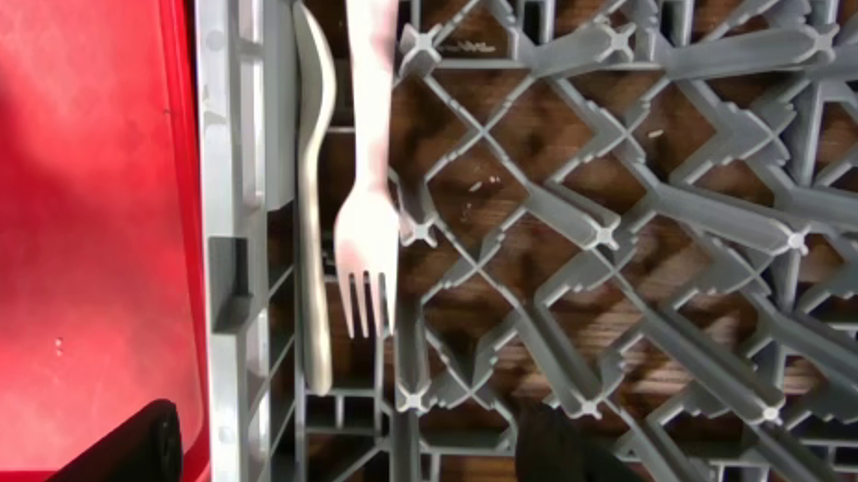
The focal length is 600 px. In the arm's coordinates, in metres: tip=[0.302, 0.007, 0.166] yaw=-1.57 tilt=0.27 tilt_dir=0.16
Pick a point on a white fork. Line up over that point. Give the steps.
White fork: pixel (367, 217)
Spot straight below the gripper: (366, 245)
Offset right in the image ≈ 0.001 m
Offset up in the image ≈ 0.011 m
Image right, in the arm's axes = (cos(yaw), sin(yaw)) = (cos(-1.57), sin(-1.57)) = (0.001, -1.000)
Image up, in the arm's axes = (-sin(yaw), cos(yaw)) = (1.000, 0.001)
Move = offset right × image right + offset up × image up = 0.001 × (0.001, -1.000) + 0.011 × (1.000, 0.001) = (0.011, -0.001) m
New position = tip + move = (0.302, 0.007) + (0.011, -0.001) = (0.313, 0.006) m
Distance to move = √(0.011² + (-0.001)²) = 0.011 m
Lined up to begin with (within 0.02 m)? 0.011 < 0.02, so yes
